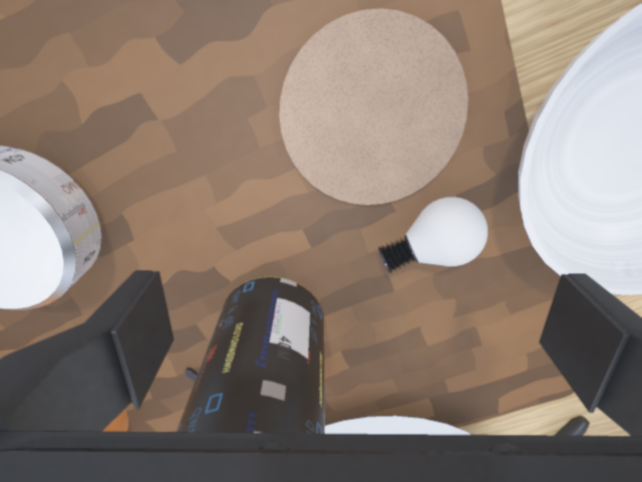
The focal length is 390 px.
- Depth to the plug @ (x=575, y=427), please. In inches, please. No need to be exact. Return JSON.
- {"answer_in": 12}
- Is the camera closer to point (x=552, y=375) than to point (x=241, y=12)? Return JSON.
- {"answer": false}
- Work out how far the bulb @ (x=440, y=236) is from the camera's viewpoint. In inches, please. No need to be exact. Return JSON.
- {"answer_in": 8}
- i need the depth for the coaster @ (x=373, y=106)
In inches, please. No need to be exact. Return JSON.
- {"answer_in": 8}
